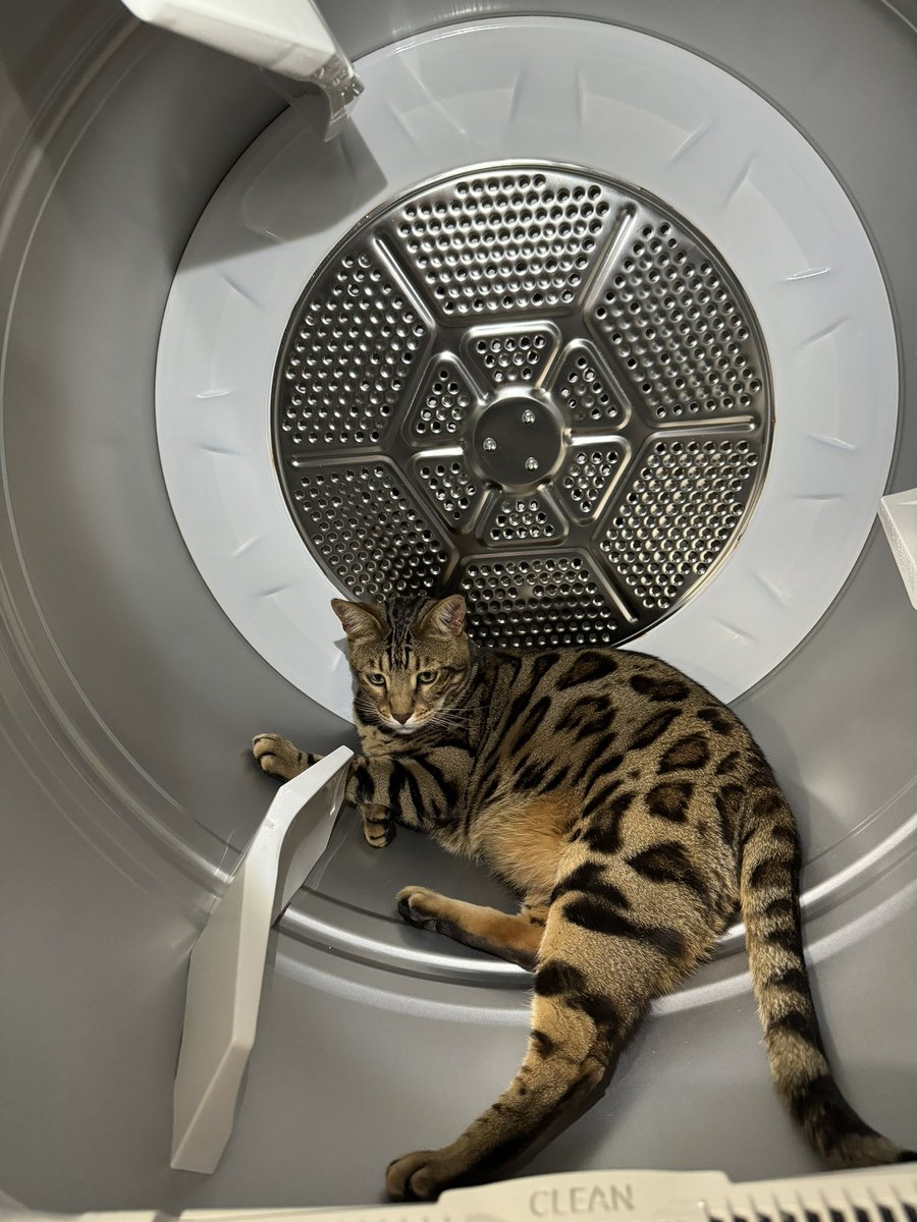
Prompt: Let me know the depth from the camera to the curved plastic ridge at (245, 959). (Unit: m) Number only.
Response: 0.722

